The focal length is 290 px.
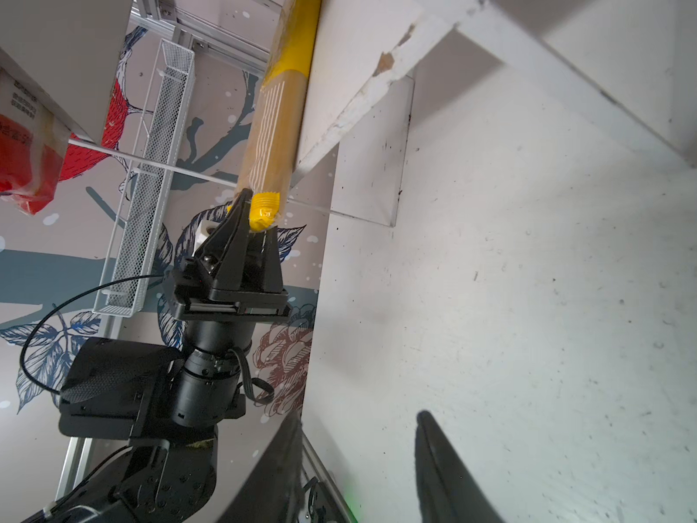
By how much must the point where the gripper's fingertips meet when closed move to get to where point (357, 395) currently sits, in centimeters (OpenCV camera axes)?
(1.2, 12.9, 32.4)

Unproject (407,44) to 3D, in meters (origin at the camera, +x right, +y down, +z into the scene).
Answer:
(0.021, -0.072, 0.103)

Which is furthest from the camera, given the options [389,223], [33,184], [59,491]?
[59,491]

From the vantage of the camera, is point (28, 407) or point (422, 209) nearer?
point (422, 209)

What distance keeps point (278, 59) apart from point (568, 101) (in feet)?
0.83

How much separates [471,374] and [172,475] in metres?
0.26

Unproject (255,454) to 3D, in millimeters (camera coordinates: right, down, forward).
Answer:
(-201, 390, 647)

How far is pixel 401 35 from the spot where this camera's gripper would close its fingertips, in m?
0.12

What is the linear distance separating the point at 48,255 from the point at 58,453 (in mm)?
317

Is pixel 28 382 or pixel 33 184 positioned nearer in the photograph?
pixel 33 184

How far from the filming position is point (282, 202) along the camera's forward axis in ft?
0.82

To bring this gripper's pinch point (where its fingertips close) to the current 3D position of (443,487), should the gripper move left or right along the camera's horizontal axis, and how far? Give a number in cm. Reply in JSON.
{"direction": "right", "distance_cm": 1.9}

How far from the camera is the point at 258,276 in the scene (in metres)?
0.26

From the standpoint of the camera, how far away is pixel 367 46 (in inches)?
5.25

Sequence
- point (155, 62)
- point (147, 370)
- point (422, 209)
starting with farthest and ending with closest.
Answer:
1. point (155, 62)
2. point (422, 209)
3. point (147, 370)

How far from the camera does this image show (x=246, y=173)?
0.902ft

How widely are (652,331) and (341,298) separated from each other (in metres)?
0.42

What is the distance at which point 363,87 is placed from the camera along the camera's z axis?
0.13 m

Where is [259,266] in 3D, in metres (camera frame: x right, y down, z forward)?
(-0.078, 0.004, 0.262)

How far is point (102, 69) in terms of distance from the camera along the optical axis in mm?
257

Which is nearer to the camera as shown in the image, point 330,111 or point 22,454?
point 330,111

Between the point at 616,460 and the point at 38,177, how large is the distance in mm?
400

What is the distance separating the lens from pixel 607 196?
17.6 cm

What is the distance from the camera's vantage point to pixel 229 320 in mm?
246

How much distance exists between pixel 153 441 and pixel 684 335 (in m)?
0.37

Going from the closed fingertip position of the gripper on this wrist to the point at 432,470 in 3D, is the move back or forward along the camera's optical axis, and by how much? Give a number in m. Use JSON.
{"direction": "back", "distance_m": 0.023}

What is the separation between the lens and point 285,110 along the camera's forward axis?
251 millimetres
